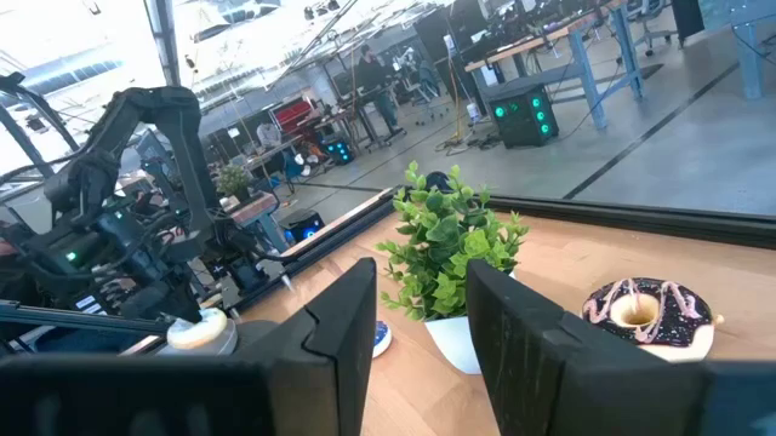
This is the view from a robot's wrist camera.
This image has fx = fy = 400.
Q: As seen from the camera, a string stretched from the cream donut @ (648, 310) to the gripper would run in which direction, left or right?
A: Left.
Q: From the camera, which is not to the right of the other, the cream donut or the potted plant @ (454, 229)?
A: The potted plant.
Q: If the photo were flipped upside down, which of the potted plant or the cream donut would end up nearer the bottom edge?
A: The potted plant.
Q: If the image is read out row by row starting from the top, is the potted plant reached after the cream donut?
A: No.
